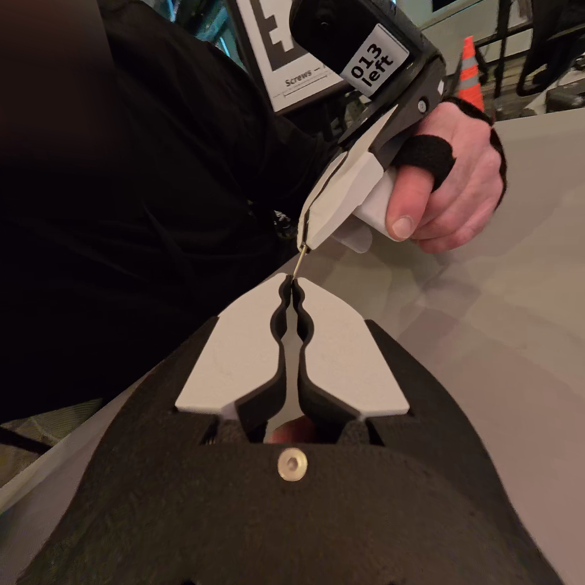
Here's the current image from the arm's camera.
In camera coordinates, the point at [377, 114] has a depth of 159 mm.
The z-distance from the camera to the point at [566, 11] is 1247 mm.
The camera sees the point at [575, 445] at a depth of 120 mm.
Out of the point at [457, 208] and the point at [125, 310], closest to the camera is the point at [457, 208].
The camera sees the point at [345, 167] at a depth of 137 mm.
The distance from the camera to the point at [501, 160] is 169 mm.
